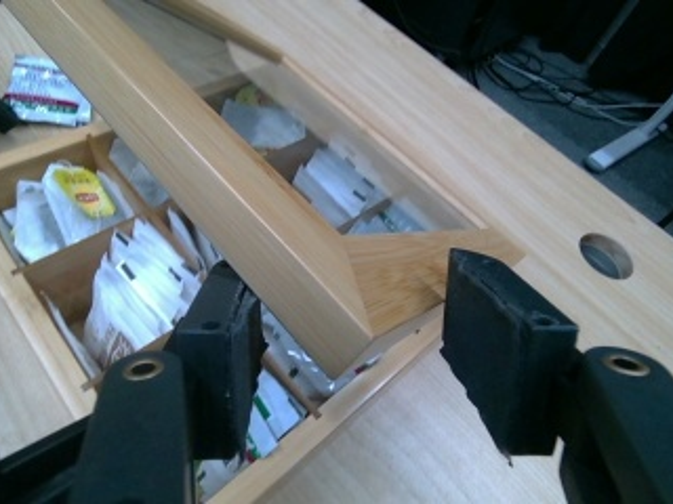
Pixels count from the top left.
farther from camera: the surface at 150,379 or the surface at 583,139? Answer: surface at 583,139
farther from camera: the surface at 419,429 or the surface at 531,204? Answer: surface at 531,204
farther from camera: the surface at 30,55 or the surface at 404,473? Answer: surface at 30,55
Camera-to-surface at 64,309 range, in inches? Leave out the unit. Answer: 9.5
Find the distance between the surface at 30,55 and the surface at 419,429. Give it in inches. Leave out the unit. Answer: 17.3
